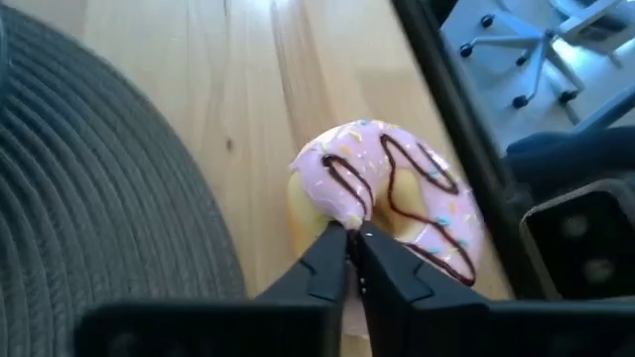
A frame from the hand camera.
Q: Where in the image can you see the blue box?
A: Not in frame.
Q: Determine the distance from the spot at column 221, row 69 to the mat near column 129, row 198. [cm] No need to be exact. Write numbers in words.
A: Eight centimetres.
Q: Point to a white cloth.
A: No white cloth in this image.
